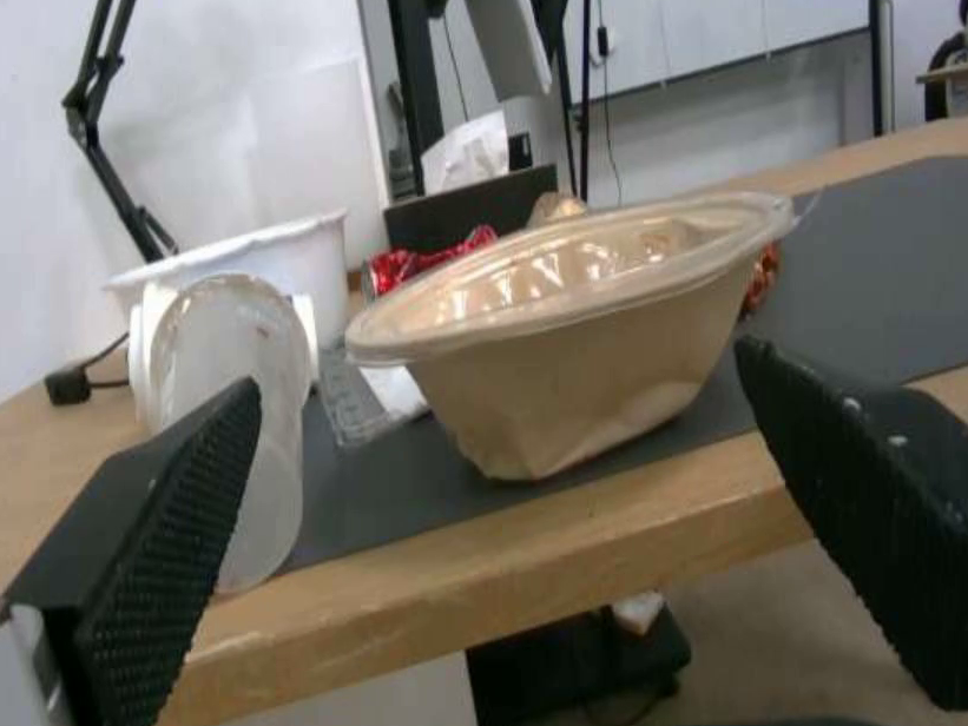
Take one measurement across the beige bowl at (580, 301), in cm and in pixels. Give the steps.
Real size ≈ 11.7 cm
Edges: (547, 226), (638, 433)
Size in the image = √((638 - 547)² + (433 - 226)²) = 226 px
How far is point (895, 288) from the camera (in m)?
0.335
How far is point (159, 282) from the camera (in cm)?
43.9
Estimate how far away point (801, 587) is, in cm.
127.6
